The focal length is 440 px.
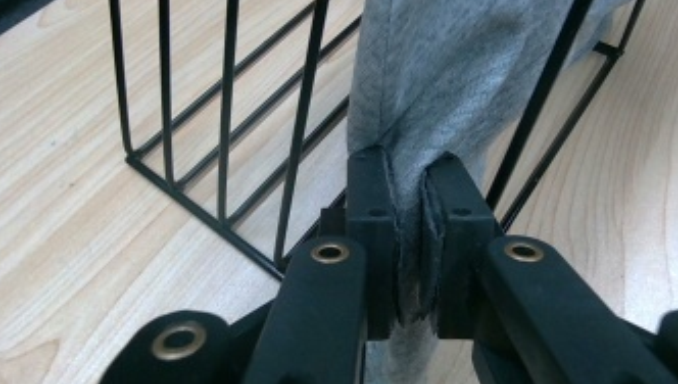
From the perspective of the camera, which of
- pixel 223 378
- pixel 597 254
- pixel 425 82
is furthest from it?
pixel 597 254

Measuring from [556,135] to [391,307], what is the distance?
153 mm

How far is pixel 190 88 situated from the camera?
23.9cm

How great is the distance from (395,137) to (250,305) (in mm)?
100

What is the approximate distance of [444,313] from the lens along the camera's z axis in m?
0.084

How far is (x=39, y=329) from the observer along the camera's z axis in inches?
7.08

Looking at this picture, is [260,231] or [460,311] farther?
[260,231]

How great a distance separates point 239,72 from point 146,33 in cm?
7.1

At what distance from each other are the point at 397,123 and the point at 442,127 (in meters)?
0.011

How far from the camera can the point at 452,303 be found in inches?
3.28

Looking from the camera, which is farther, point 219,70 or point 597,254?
point 219,70

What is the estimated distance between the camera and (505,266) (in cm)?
6.9

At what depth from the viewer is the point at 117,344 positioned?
0.173 m

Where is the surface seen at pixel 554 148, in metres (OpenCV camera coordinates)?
(0.097, -0.020, 0.194)

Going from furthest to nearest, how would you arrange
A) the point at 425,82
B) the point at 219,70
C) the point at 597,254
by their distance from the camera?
the point at 219,70 → the point at 597,254 → the point at 425,82

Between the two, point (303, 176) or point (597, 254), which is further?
point (303, 176)

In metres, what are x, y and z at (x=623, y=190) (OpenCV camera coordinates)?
(0.122, 0.000, 0.181)

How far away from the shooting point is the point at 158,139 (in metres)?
0.223

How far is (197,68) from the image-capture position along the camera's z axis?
0.248 metres

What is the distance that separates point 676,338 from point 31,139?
10.65 inches

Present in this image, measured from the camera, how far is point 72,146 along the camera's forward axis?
0.228 m

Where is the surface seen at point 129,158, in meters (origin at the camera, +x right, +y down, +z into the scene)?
(-0.099, -0.016, 0.217)

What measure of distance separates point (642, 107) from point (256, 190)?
186 millimetres
